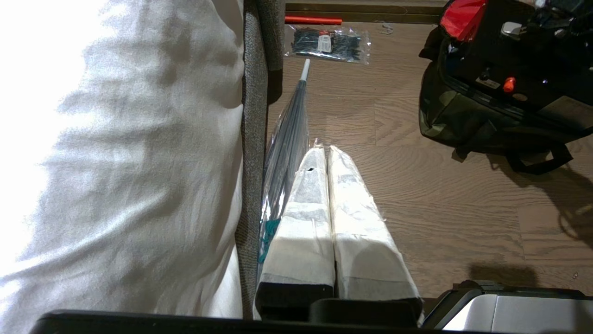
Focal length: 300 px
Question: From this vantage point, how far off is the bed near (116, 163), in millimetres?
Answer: 147 millimetres

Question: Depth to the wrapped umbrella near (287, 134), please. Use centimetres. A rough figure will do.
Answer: 72 centimetres

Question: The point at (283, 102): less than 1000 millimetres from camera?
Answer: Yes

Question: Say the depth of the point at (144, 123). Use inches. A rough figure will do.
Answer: 6 inches

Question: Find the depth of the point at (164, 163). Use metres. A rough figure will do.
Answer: 0.18 metres

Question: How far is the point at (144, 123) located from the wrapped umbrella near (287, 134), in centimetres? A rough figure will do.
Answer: 56 centimetres

